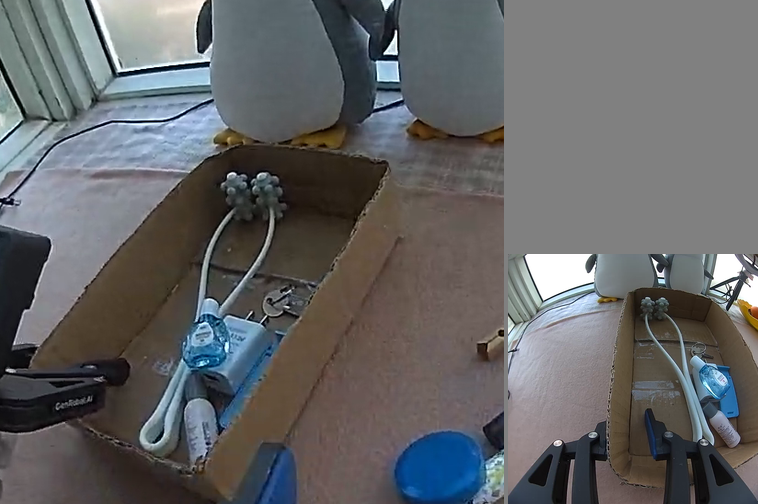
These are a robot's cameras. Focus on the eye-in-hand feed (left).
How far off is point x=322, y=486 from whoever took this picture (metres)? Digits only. 0.304
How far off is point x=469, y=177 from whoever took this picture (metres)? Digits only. 0.465
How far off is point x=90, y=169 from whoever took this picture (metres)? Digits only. 0.686
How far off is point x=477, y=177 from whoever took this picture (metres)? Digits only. 0.462
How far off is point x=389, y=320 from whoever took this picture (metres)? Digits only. 0.376
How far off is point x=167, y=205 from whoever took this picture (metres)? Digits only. 0.456
